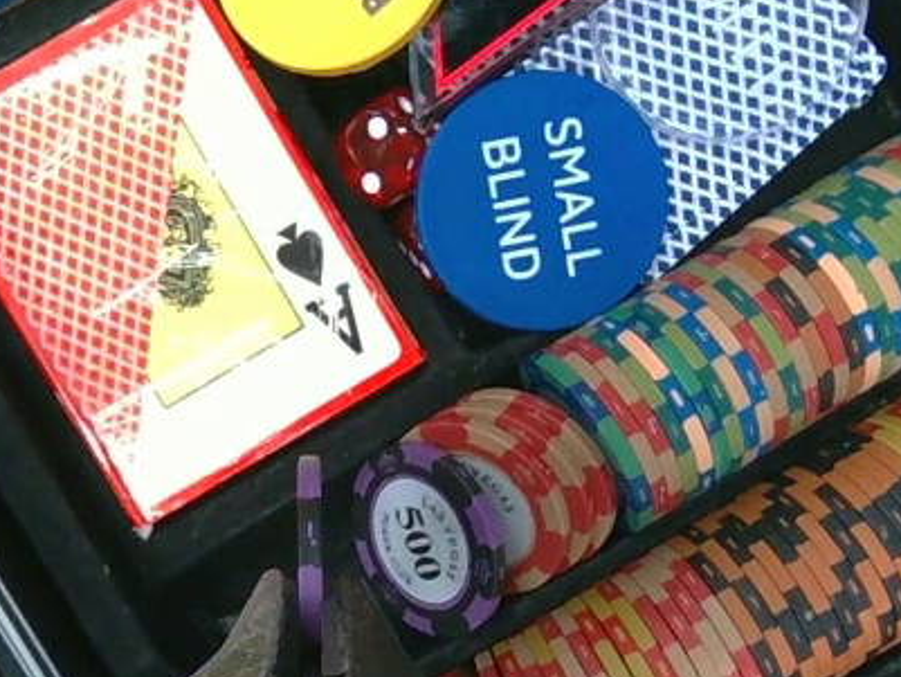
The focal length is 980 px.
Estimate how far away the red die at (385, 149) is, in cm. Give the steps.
Physical span ≈ 1.8 cm
Edge pixels: (361, 109), (411, 192)
Span in the image = √((411 − 361)² + (192 − 109)²) = 97 px
Depth = focal length × physical span ÷ span in the image = 980 × 1.8 ÷ 97 = 18.2 cm
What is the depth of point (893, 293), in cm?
17.2
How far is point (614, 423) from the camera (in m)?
0.172
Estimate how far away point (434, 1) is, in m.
0.176
